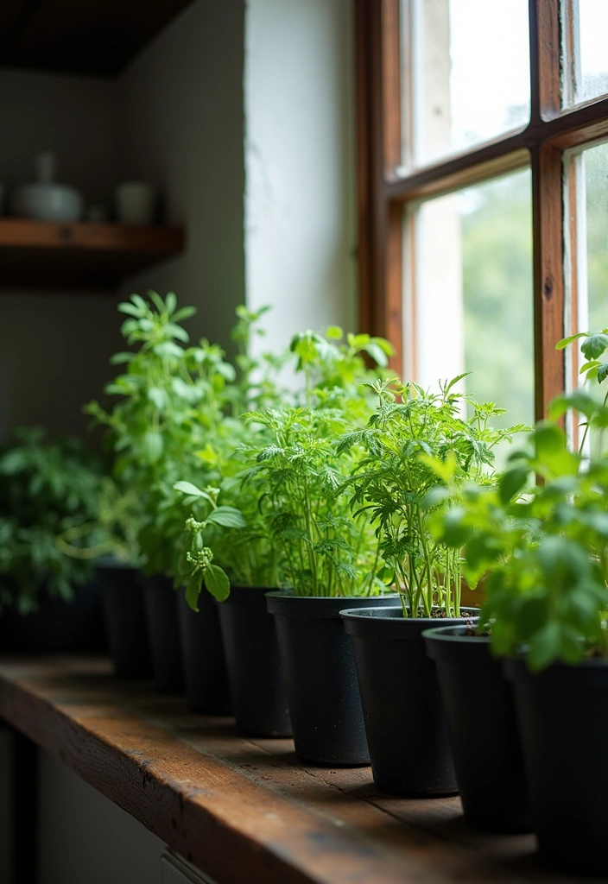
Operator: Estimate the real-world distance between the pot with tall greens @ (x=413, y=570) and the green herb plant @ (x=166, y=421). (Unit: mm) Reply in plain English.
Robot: The distance of the pot with tall greens @ (x=413, y=570) from the green herb plant @ (x=166, y=421) is about 377 millimetres.
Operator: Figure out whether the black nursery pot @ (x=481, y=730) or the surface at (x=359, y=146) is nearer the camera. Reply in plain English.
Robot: For the surface at (x=359, y=146) versus the black nursery pot @ (x=481, y=730), closer to the camera is the black nursery pot @ (x=481, y=730).
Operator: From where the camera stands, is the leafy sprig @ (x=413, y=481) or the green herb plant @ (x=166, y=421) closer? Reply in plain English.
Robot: Between the leafy sprig @ (x=413, y=481) and the green herb plant @ (x=166, y=421), the one that comes first in depth is the leafy sprig.
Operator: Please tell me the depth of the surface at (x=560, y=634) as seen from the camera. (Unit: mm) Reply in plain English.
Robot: In camera coordinates, the surface at (x=560, y=634) has a depth of 905 millimetres.
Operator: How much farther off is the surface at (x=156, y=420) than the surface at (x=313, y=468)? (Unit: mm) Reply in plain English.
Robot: With the surface at (x=313, y=468) set to zero depth, the surface at (x=156, y=420) sits at 265 millimetres.
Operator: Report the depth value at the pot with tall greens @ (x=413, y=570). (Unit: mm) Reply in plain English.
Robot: From the viewpoint of this photo, the pot with tall greens @ (x=413, y=570) is 1144 millimetres away.
